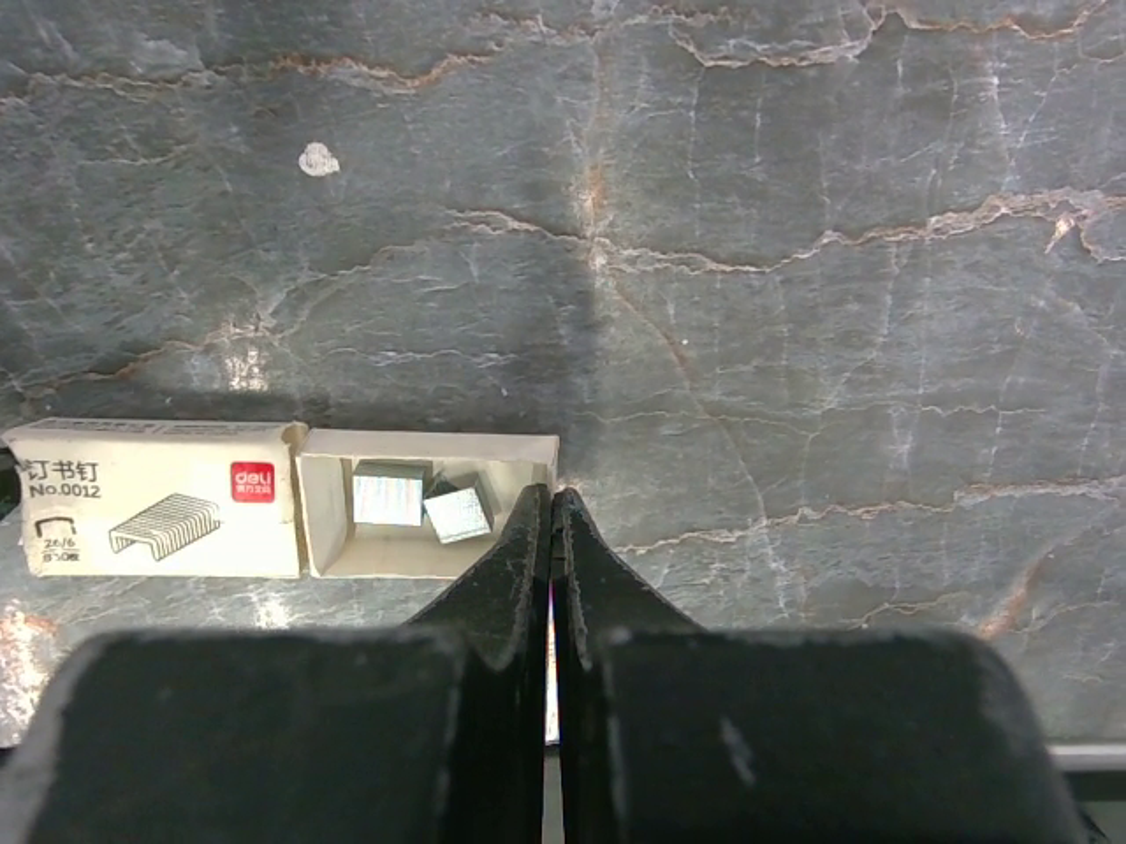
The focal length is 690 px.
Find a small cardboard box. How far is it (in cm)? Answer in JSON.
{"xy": [127, 496], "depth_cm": 13.5}
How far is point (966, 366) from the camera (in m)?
0.162
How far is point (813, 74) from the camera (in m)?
0.133
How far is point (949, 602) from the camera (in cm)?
19.0
